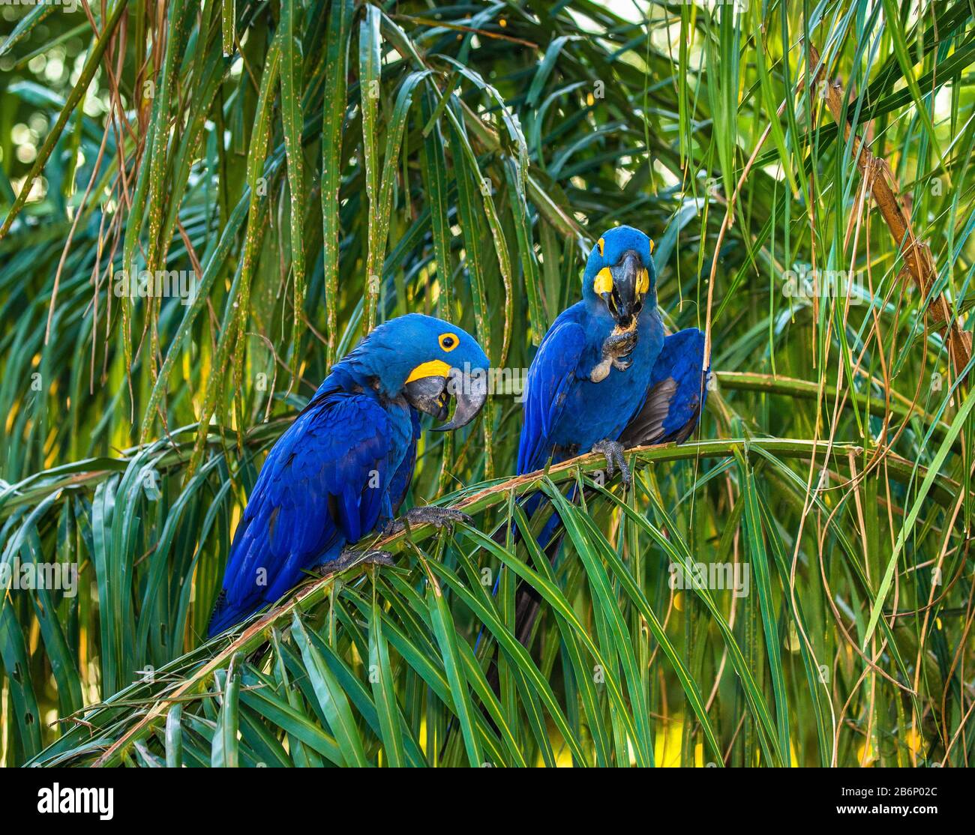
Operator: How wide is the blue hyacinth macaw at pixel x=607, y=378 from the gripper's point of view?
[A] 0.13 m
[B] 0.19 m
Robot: B
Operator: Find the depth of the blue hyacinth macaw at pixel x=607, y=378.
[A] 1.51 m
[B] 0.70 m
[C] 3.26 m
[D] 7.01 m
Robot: A
